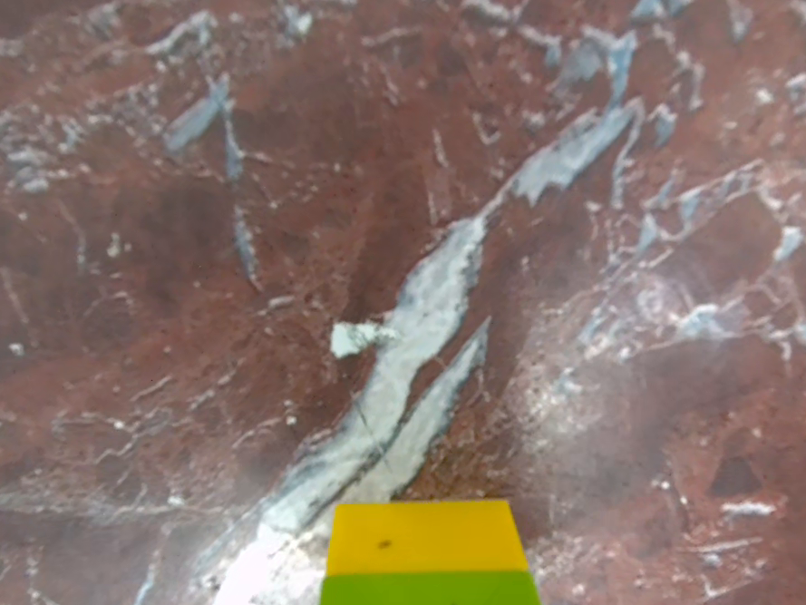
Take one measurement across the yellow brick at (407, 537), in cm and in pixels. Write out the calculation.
Actual size ≈ 2.9 cm
Opposite edges: (331, 540), (517, 534)
Size in the image = √((517 - 331)² + (540 - 534)²) = 186 px
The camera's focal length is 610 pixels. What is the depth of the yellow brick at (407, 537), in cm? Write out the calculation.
Distance from the camera = focal length · actual size / size in the image = 610 · 2.9 / 186 = 9.5 cm
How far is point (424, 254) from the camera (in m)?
0.098
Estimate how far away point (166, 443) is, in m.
0.104
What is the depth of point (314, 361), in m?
0.102
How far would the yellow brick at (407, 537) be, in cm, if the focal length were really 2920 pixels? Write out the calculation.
Distance from the camera = focal length · actual size / size in the image = 2920 · 2.9 / 186 = 45.5 cm
